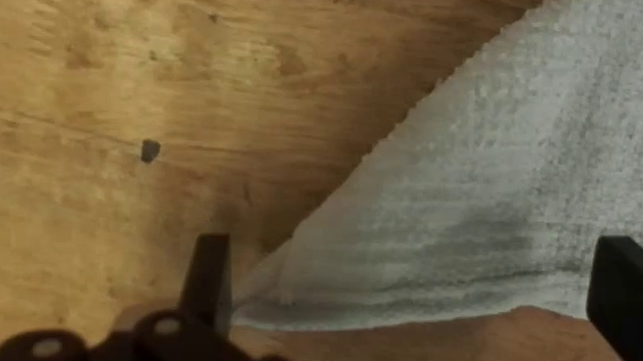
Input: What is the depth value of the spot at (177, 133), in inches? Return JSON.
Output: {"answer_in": 6.9}
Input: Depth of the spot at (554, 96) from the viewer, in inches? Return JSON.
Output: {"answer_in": 6.5}
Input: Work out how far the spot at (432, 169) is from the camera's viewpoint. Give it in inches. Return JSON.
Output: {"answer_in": 6.4}
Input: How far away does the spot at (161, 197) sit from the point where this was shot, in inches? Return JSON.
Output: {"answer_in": 7.1}
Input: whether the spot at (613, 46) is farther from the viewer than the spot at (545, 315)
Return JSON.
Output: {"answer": false}
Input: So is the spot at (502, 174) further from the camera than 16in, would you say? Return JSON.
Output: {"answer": false}
